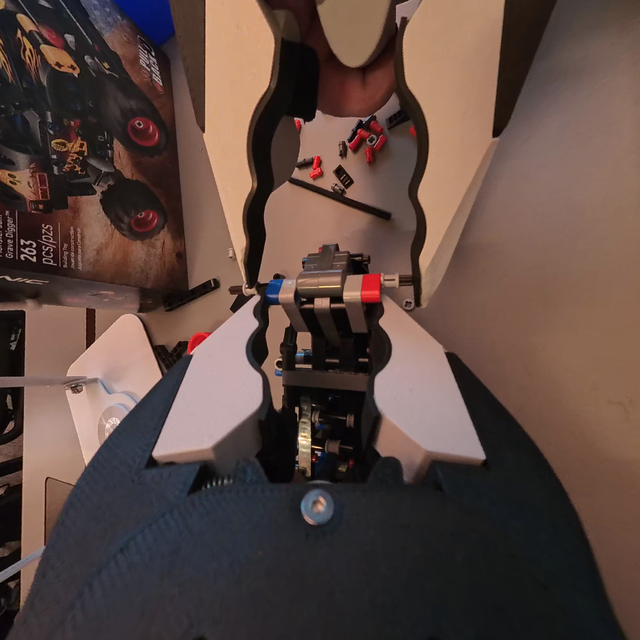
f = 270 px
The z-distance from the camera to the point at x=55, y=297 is 21 cm.
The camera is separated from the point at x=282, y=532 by 5 cm.
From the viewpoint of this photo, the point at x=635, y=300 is 14 cm away.
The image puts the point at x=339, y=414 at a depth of 15 cm.
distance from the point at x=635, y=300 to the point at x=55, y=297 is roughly 37 cm
